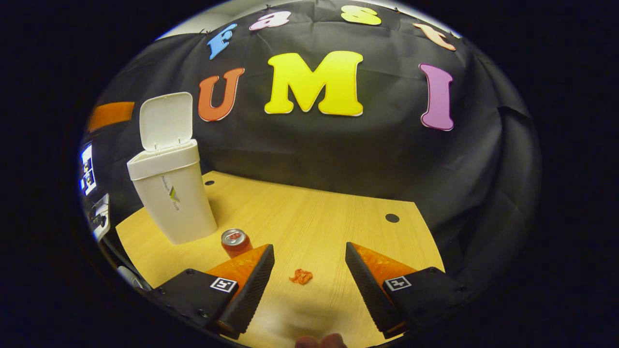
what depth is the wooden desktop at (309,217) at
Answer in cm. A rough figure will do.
48
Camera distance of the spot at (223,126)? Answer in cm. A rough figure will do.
59
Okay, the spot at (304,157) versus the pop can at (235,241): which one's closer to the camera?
pop can at (235,241)
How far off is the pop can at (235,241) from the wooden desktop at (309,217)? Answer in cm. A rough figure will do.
28
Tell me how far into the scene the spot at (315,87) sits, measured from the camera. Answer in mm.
433
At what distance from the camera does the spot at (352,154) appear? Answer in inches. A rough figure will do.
21
